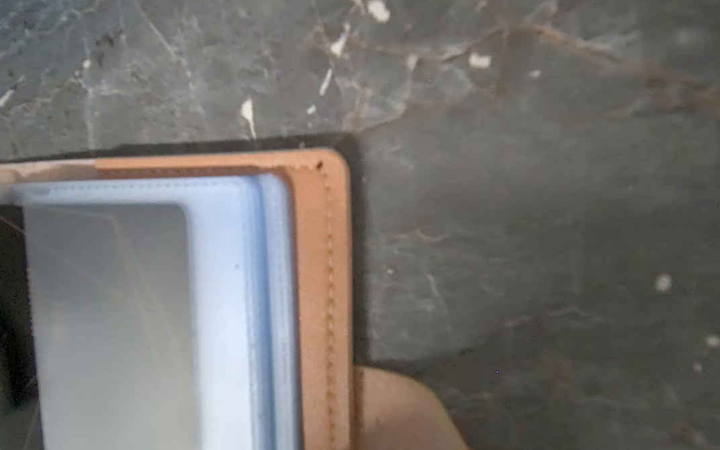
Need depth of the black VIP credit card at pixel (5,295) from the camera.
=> Around 102 mm.
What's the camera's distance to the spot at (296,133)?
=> Around 93 mm.
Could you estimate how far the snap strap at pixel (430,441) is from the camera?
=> Around 88 mm.
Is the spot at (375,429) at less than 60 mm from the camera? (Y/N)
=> N.
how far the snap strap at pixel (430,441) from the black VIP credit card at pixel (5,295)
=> Around 101 mm.
